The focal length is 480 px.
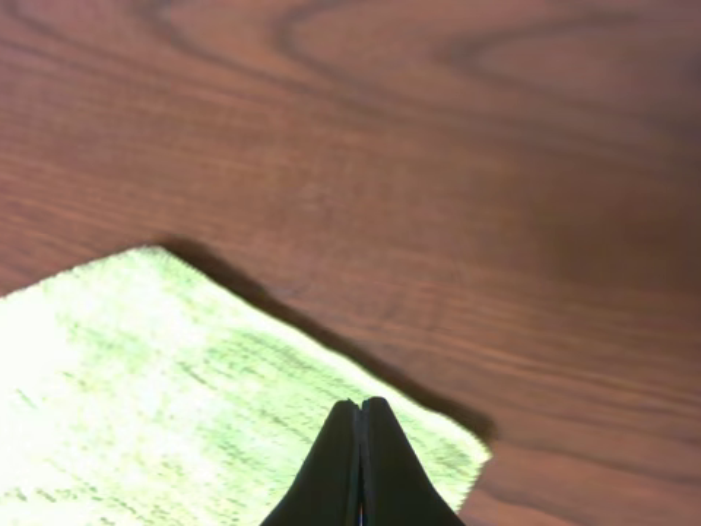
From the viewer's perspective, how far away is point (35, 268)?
0.269 meters

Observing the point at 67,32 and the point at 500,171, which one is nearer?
the point at 500,171

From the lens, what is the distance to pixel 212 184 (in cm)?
26.6

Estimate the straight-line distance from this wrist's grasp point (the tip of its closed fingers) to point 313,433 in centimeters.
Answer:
14.8

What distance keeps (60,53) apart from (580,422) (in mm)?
365

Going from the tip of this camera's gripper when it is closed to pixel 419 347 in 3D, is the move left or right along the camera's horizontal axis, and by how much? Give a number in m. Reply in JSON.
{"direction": "right", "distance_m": 0.034}

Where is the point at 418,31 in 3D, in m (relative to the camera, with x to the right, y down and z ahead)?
(0.039, -0.133, 0.270)

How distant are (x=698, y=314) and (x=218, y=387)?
0.238 meters

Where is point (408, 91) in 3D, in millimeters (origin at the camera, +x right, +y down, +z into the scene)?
(32, -96, 263)

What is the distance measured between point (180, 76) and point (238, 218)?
0.099m

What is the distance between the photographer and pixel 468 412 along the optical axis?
227 millimetres

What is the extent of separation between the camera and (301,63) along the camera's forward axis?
0.901 ft

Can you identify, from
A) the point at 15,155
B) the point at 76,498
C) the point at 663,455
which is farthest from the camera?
the point at 15,155

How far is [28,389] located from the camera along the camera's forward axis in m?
0.256

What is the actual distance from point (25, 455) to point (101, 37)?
0.248m

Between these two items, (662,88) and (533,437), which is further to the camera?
(662,88)

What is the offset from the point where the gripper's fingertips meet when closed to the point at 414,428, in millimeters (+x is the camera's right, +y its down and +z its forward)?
(30, 45, 132)

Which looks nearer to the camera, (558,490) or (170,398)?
(558,490)

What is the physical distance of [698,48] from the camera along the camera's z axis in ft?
0.816

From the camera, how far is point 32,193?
10.99 inches

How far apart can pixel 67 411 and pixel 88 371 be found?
0.023 metres

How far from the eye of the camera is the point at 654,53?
251 millimetres

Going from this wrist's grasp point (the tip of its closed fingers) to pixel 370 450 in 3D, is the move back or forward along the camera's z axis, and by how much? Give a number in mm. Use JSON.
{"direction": "back", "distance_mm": 24}

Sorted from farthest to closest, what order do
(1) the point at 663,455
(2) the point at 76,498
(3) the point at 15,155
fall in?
(3) the point at 15,155
(2) the point at 76,498
(1) the point at 663,455

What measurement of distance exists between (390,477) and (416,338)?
0.578ft

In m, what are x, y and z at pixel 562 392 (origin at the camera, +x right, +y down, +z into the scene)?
(0.101, 0.061, 0.224)

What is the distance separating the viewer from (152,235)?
26.5 cm
